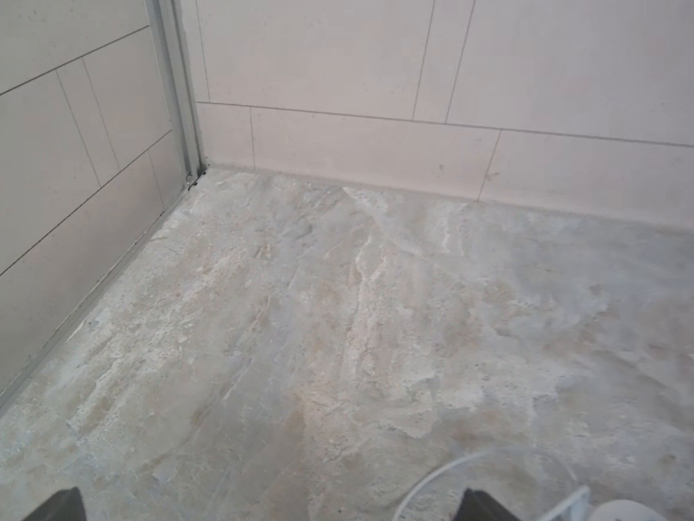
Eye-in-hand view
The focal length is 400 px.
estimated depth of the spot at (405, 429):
297 mm
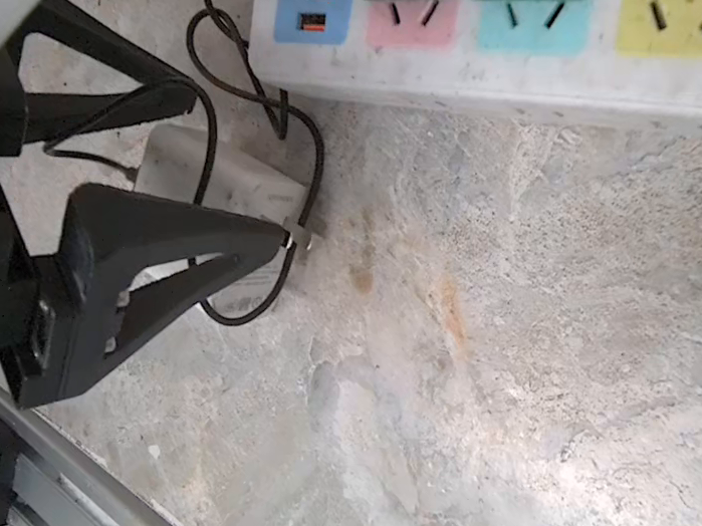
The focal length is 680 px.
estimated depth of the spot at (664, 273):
181 mm
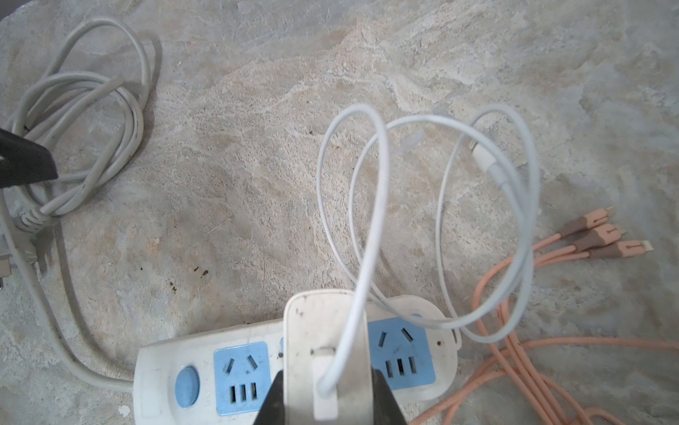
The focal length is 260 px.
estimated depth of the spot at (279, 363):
144 mm
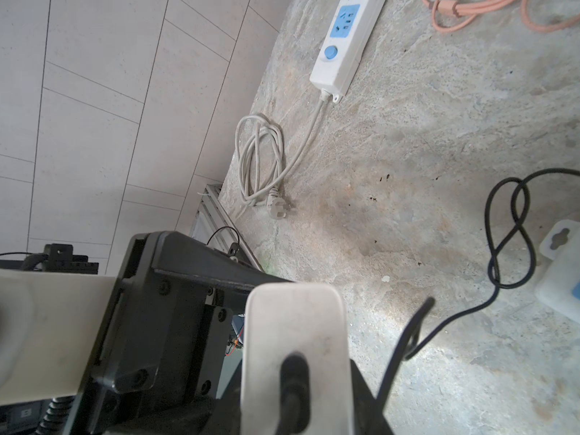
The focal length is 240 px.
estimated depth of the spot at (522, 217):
179 mm
